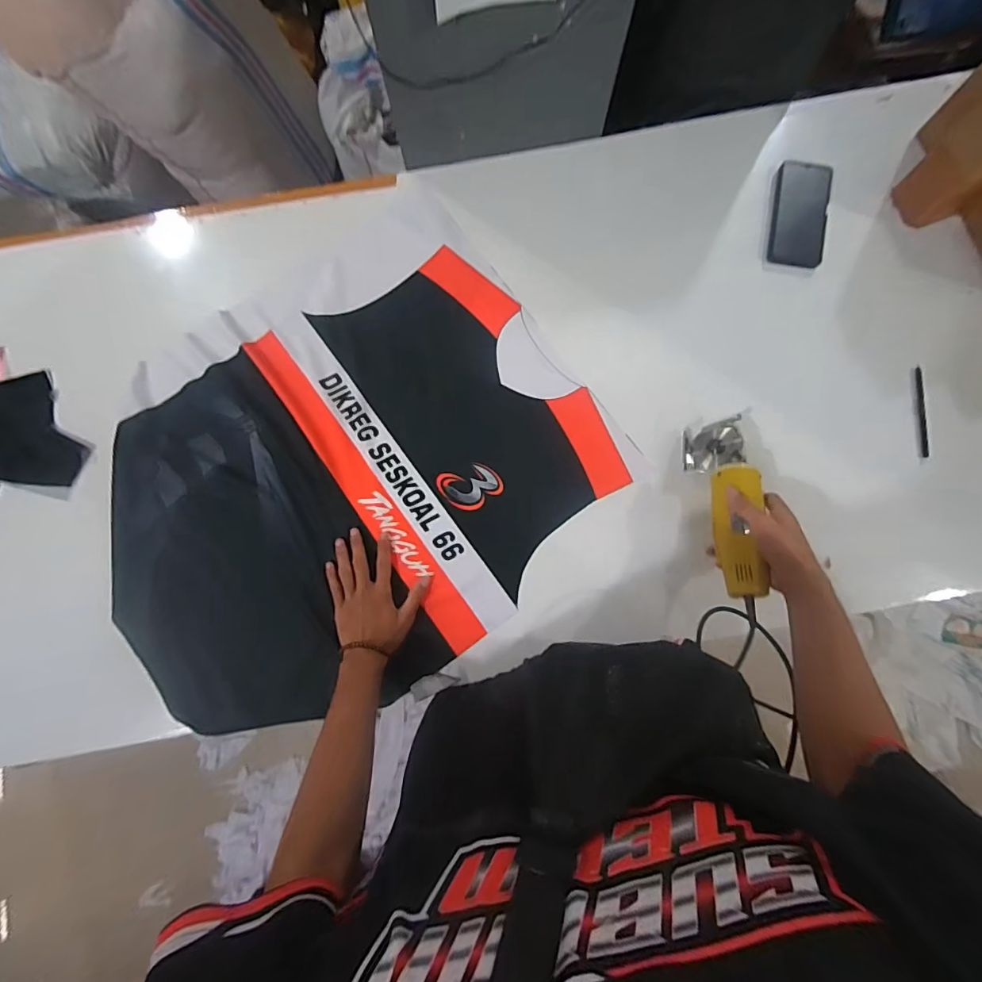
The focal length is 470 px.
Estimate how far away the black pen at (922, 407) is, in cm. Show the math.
Opposite edges: (916, 366), (925, 459)
True size parallel to the image plane ≈ 13.7 cm
Apparent size = √((925 - 916)² + (459 - 366)²) = 93 px
Depth = focal length × true size / apparent size = 470 × 13.7 / 93 = 69.2 cm
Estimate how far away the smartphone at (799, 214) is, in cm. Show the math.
Opposite edges: (805, 162), (792, 267)
True size parallel to the image plane ≈ 16.4 cm
Apparent size = √((805 - 792)² + (267 - 162)²) = 106 px
Depth = focal length × true size / apparent size = 470 × 16.4 / 106 = 72.7 cm
